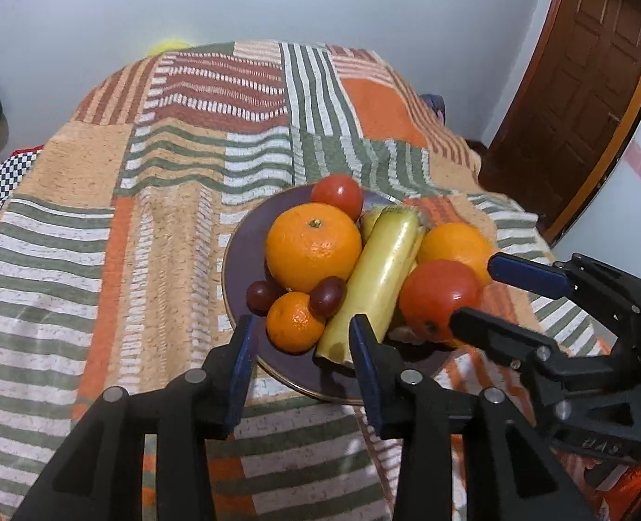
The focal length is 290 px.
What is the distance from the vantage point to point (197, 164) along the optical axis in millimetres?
250

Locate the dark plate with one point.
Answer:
(244, 248)

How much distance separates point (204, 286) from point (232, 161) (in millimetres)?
157

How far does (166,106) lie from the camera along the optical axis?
0.26 m

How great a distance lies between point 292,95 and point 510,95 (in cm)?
204.8

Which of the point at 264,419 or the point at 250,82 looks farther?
the point at 250,82

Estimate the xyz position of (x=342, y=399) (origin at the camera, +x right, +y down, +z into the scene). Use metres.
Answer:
(0.014, 0.085, 0.159)

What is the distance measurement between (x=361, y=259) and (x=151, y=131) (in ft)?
0.85

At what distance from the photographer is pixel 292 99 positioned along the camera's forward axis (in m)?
0.34

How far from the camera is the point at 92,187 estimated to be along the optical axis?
208 millimetres

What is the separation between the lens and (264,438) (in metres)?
0.14

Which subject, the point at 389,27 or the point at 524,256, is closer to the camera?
the point at 524,256

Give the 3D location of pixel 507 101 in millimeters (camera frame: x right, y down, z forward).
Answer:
(1392, -1136, 1506)

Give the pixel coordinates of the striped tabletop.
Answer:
(73, 229)

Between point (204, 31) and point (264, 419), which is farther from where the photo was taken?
point (204, 31)

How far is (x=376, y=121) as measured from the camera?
380mm

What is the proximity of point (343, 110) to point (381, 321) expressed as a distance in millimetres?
330

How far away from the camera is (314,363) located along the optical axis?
0.17 meters

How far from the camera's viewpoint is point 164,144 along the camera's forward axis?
0.24 metres
